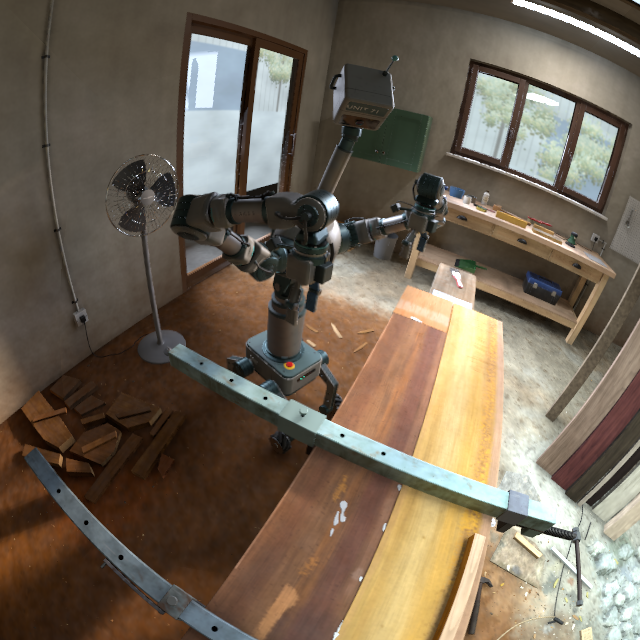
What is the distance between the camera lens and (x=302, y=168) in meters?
3.44

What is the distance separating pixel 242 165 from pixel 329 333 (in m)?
1.60

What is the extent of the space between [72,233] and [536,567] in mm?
2929

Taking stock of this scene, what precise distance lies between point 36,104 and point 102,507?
185.6cm

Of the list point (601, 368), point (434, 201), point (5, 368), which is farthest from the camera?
point (601, 368)

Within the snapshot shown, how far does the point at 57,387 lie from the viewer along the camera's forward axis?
1.49m

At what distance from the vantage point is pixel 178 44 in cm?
138.9

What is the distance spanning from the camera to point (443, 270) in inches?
67.72

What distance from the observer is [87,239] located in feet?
4.96

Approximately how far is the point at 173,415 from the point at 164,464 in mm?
287

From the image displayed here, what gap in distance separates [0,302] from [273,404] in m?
1.56

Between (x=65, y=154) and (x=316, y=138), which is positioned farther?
(x=316, y=138)

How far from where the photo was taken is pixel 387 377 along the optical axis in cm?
89.7

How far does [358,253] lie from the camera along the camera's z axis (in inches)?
139.94

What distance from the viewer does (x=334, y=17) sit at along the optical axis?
254.4 cm

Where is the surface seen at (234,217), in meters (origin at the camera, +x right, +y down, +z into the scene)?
(-0.164, -0.197, 0.601)

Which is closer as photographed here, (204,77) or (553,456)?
(553,456)

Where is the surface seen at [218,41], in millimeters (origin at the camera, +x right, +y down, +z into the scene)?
(-1388, -3808, 3253)

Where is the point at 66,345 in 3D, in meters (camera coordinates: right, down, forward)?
(-1.528, 0.154, 1.587)

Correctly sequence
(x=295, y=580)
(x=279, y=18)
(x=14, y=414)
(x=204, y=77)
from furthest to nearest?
1. (x=204, y=77)
2. (x=279, y=18)
3. (x=14, y=414)
4. (x=295, y=580)

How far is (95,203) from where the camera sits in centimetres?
146.7

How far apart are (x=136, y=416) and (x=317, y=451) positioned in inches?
49.14

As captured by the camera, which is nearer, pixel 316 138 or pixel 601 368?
pixel 601 368
